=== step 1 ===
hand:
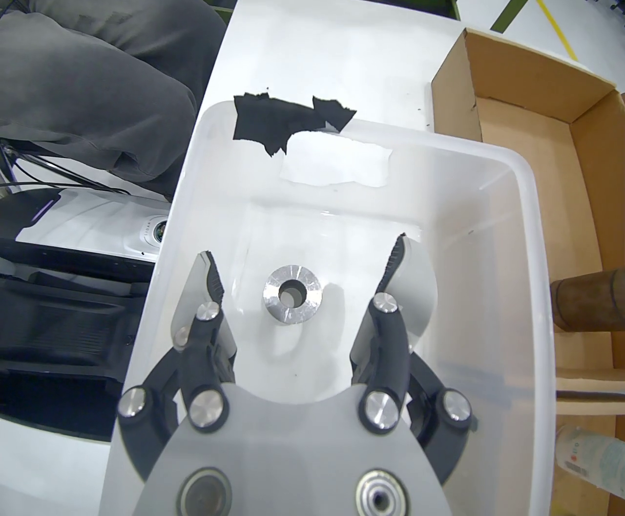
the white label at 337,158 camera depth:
15.8 cm
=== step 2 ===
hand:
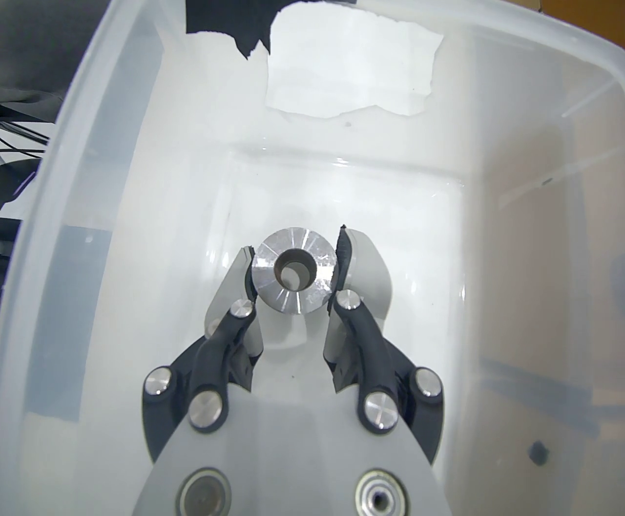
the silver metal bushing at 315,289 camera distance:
10.2 cm
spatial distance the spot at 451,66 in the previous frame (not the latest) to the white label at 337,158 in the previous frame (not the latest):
20.2 cm
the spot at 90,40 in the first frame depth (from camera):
30.4 cm
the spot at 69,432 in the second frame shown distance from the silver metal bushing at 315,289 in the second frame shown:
18.8 cm
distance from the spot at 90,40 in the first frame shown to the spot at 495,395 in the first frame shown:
60.9 cm
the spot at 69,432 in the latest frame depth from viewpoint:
13.3 cm
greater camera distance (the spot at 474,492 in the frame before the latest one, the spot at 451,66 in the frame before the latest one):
the spot at 451,66 in the frame before the latest one
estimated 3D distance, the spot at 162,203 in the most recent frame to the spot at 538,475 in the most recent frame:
24.6 cm
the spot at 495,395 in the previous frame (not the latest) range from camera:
12.6 cm
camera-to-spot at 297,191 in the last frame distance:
16.3 cm
